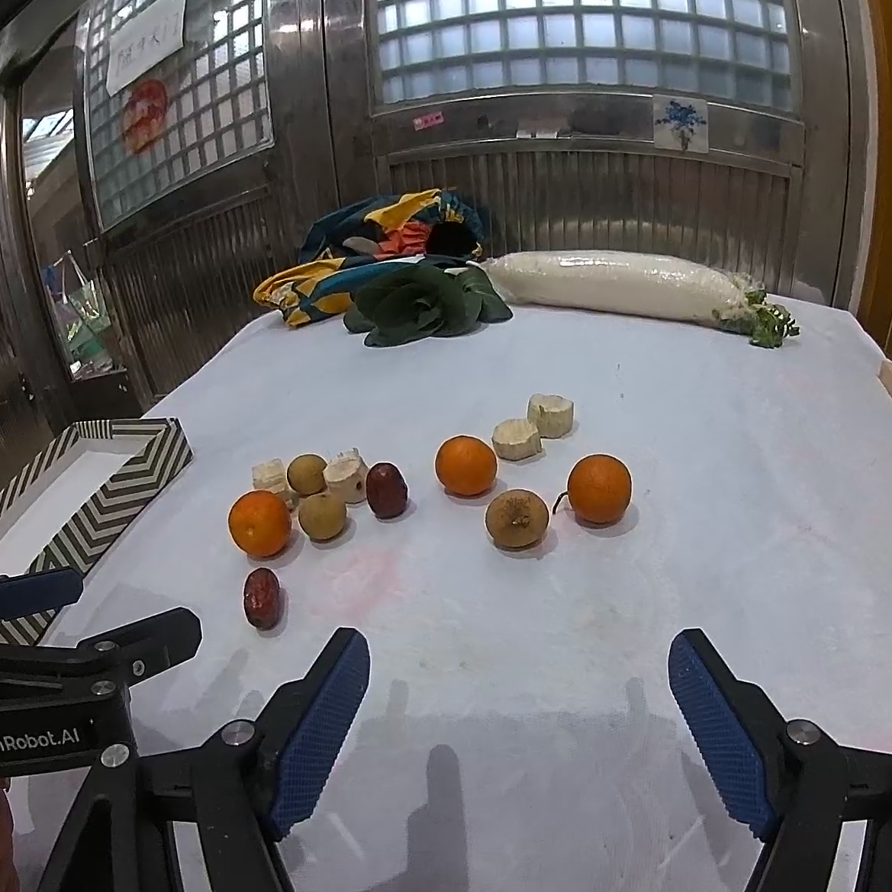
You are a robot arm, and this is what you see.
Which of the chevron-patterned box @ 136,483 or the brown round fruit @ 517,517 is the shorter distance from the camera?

brown round fruit

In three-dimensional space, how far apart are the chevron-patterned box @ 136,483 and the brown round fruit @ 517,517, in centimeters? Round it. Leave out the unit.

27

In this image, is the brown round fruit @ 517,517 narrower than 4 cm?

Yes

